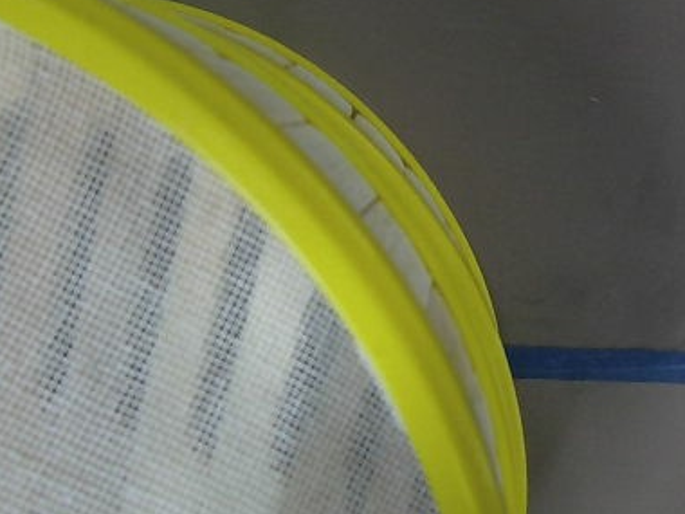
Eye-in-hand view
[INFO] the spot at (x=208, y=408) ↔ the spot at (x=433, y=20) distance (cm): 12.2
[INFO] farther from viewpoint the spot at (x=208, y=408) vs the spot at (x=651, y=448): spot at (x=651, y=448)
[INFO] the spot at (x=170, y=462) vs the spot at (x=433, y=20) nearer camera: spot at (x=170, y=462)
